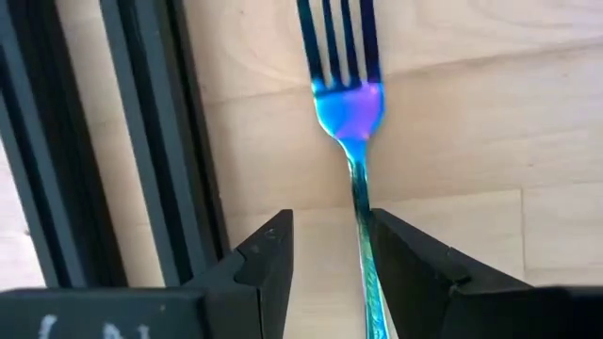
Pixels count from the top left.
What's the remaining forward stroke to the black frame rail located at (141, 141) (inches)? 1.3 inches
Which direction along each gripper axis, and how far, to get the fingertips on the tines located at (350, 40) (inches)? 0.3 inches right, 2.5 inches up, 1.3 inches forward
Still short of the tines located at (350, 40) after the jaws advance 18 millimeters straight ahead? Yes
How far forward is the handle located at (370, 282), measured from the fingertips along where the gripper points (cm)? 0.9 centimeters
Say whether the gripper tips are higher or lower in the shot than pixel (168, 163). Lower
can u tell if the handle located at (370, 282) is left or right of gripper Right
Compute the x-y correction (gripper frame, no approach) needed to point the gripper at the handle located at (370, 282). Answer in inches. 0.7 inches right, 1.3 inches down
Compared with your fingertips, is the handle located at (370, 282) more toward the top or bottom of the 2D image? Bottom
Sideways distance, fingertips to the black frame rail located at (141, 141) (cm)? 8.1 centimeters left
